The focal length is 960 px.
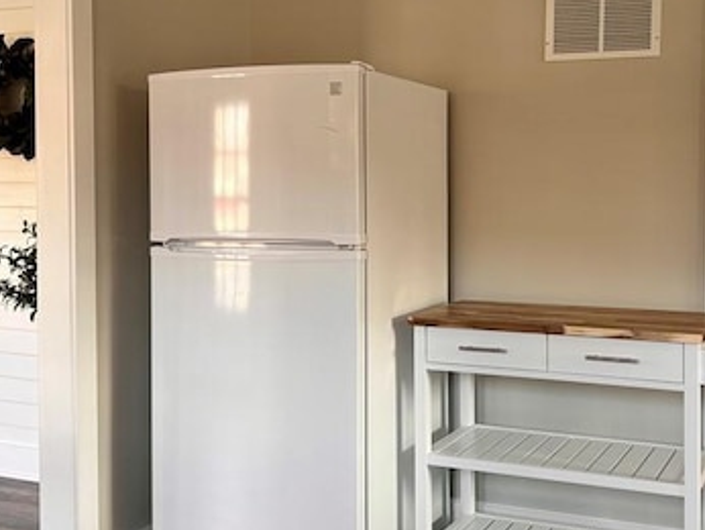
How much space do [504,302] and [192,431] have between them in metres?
1.11

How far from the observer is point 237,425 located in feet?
9.87

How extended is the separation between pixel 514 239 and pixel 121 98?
1391mm

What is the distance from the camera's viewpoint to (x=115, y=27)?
314cm

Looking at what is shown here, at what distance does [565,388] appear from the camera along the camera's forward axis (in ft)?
10.5

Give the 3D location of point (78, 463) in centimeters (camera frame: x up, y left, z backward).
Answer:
(-61, 84, -311)

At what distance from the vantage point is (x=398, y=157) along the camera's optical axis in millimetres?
2968

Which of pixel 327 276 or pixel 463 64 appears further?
pixel 463 64

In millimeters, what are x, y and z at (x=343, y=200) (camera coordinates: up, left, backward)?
(187, 24, -2779)

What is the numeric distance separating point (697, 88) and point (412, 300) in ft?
3.75

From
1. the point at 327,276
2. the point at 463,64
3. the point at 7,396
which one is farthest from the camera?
the point at 7,396

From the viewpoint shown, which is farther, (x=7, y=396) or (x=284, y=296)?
(x=7, y=396)

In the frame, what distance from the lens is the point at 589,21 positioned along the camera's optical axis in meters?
3.09

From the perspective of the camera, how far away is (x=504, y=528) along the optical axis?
3187mm

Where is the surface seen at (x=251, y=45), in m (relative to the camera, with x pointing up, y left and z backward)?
(0.86, 0.39, -3.76)

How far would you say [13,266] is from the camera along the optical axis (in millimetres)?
4332

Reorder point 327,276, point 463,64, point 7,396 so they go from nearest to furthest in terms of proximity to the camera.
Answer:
point 327,276, point 463,64, point 7,396

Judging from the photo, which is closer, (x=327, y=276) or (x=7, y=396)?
(x=327, y=276)

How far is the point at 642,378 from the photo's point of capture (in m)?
2.64

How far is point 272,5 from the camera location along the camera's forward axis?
3.70 metres

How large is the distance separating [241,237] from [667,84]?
4.72ft

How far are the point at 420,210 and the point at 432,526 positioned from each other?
1.04 meters

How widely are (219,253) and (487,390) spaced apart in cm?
106
